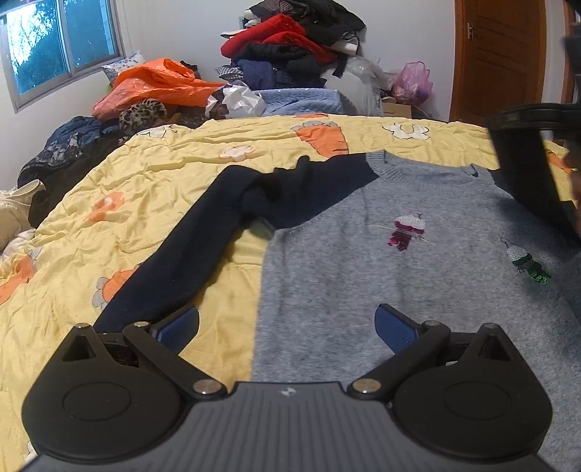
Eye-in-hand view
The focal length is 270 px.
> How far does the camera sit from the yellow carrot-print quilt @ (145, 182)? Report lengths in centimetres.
Estimated at 41.3 centimetres.
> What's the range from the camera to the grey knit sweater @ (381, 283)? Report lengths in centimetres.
I'd say 22.0 centimetres.
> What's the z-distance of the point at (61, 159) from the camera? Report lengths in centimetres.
Estimated at 57.5 centimetres.
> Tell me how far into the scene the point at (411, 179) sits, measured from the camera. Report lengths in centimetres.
Depth: 34.4 centimetres.
